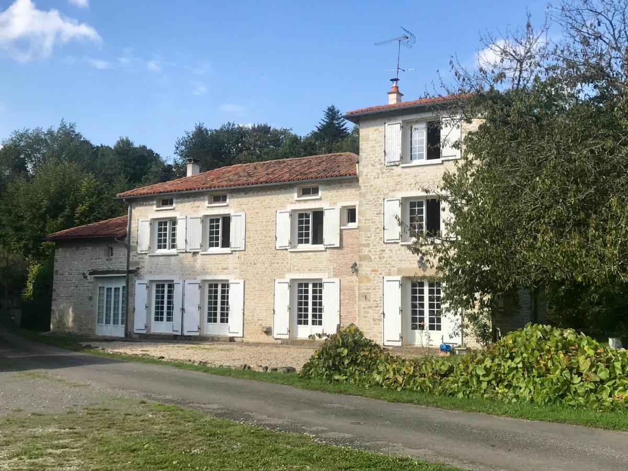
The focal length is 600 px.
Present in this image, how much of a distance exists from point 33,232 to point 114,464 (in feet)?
89.1

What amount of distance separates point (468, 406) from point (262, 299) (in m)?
11.3

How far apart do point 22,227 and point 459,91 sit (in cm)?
2450

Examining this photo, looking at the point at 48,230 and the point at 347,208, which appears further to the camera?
the point at 48,230

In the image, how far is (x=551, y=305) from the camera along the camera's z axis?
19.4 m

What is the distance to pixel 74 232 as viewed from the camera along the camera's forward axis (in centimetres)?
2298

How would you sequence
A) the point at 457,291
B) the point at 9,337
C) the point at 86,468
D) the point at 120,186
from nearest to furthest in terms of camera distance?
the point at 86,468 → the point at 457,291 → the point at 9,337 → the point at 120,186

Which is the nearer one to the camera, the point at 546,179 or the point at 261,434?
the point at 261,434

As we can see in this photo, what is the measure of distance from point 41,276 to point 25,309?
2.09 metres

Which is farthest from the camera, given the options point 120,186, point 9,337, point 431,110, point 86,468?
point 120,186

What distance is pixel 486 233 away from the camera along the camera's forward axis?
1157cm

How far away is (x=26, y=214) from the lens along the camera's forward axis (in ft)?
97.1

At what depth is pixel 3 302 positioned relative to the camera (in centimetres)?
3064

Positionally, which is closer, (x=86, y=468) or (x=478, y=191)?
(x=86, y=468)

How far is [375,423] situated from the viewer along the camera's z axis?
24.7ft

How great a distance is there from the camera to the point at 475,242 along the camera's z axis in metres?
11.8

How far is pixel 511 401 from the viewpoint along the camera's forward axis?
872 centimetres

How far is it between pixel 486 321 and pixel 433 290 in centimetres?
177

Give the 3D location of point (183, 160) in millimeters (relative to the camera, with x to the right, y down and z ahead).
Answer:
(-10134, -5812, 46719)

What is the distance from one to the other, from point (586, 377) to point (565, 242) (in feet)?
8.72

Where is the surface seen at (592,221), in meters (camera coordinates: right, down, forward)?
(4.64, -0.23, 9.98)

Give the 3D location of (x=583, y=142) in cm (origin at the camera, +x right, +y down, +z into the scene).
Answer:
(464, -160, 1033)

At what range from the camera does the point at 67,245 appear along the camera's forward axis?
23188 mm
